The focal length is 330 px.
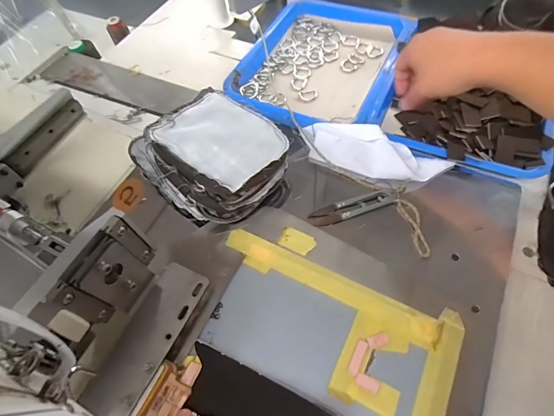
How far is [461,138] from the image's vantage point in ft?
1.38

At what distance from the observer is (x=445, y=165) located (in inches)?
16.05

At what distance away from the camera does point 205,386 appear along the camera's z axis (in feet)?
1.01

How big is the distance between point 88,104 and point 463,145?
0.55m

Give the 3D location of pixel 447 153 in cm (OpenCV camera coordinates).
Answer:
(21.0, -6.7, 41.3)

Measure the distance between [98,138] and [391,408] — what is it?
483 millimetres

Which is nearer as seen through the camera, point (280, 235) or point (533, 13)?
point (280, 235)

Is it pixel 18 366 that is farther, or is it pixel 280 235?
pixel 280 235

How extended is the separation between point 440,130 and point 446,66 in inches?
3.60

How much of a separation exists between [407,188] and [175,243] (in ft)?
0.96

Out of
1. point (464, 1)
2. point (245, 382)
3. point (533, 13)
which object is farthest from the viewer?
point (464, 1)

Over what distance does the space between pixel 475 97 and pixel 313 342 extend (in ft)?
1.24

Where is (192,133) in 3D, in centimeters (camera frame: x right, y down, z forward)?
(-10.2, -8.9, 40.0)

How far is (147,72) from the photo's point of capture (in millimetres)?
573

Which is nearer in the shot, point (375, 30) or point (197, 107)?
point (197, 107)

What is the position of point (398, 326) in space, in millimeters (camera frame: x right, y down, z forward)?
(118, 115, 324)

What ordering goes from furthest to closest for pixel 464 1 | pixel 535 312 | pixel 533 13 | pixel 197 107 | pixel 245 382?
1. pixel 464 1
2. pixel 533 13
3. pixel 197 107
4. pixel 535 312
5. pixel 245 382

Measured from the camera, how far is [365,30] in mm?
582

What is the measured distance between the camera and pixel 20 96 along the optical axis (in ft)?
1.81

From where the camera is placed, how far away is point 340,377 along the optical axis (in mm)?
304

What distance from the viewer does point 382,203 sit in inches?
15.47

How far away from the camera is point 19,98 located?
0.55m
